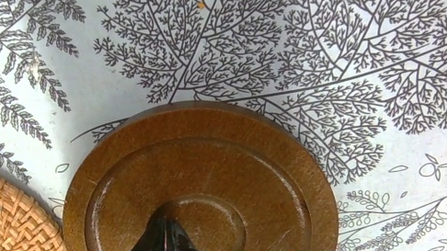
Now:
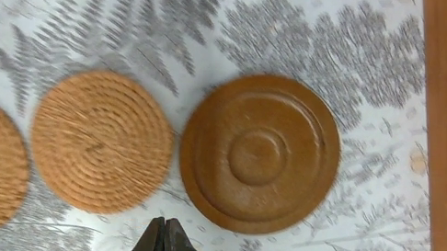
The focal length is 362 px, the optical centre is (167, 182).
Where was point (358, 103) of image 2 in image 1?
[377, 130]
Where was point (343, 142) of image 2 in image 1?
[347, 195]
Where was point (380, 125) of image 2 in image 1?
[419, 166]
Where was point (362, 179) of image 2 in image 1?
[382, 249]
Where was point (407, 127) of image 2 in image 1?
out of view
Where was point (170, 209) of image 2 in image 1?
out of view
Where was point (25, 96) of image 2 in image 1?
out of view
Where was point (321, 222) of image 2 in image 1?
out of view
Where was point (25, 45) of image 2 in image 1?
out of view
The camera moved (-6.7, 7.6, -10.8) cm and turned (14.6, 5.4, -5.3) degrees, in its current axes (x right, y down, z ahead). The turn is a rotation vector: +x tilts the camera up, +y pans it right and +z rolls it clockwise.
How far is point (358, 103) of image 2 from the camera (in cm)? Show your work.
In image 1: (377, 130)
Lens distortion: small
With the camera's turn undone = (377, 130) rotated by (-14.6, -5.4, 5.3) degrees = (334, 240)
Disparity in y = 240 - 103 = 137 px
Pixels from centre = 240 - 182 = 58 px
Depth = (focal length · move down - pixels from centre · move ahead) / disparity = (362 · 7.6 - 58 · (-10.8)) / 137 = (2751.2 - (-626.4)) / 137 = 3377.6 / 137 = 24.7 cm
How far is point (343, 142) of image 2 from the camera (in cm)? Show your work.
In image 1: (347, 195)
Lens distortion: small
With the camera's turn undone = (347, 195) rotated by (-14.6, -5.4, 5.3) degrees = (307, 303)
Disparity in y = 303 - 142 = 161 px
Pixels from centre = 303 - 182 = 121 px
Depth = (focal length · move down - pixels from centre · move ahead) / disparity = (362 · 7.6 - 121 · (-10.8)) / 161 = (2751.2 - (-1306.8)) / 161 = 4058 / 161 = 25.2 cm
